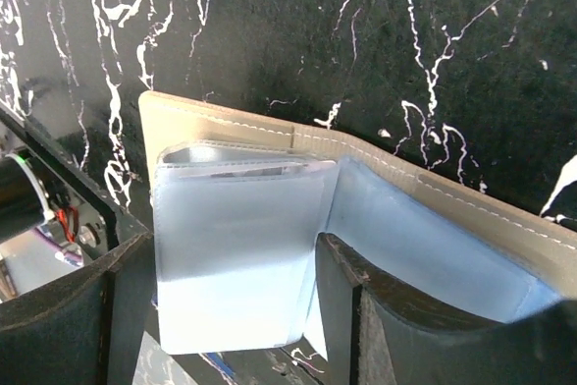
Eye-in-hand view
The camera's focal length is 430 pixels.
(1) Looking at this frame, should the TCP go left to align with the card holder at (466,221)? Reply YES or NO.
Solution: NO.
